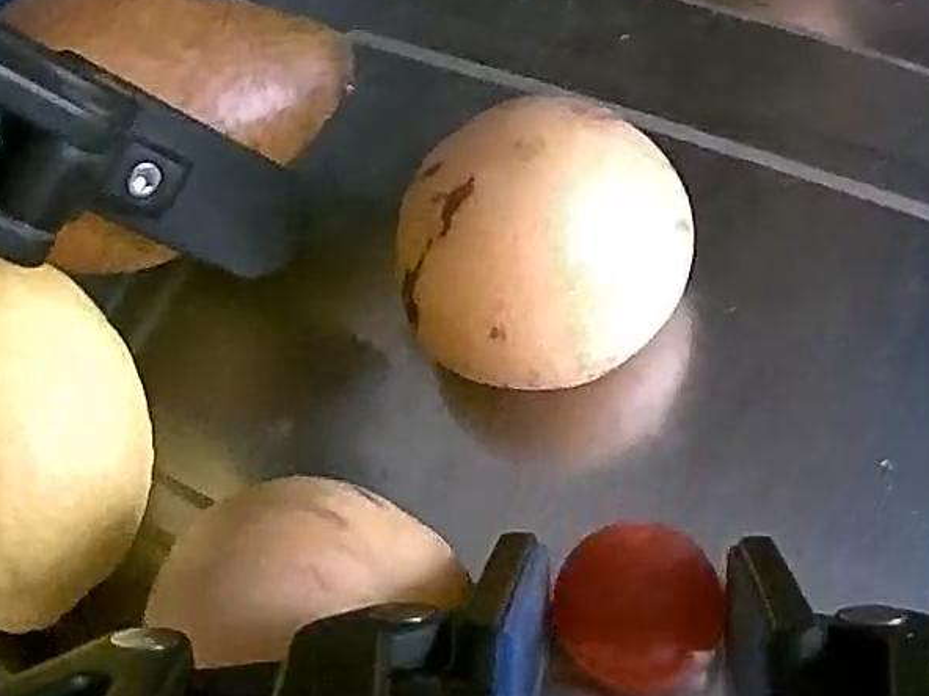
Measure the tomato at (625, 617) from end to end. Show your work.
True size ≈ 2.1 cm
Endpoints: (577, 666), (698, 545)
Size in the image = √((698 − 577)² + (666 − 545)²) = 171 px
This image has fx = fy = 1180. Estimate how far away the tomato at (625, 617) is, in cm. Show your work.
Distance = focal length × true size ÷ size in the image = 1180 × 2.1 ÷ 171 = 14.5 cm
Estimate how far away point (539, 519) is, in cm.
18.3
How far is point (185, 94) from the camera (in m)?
0.168
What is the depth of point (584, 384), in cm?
19.4
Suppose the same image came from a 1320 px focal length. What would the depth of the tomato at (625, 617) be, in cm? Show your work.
Distance = focal length × true size ÷ size in the image = 1320 × 2.1 ÷ 171 = 16.2 cm
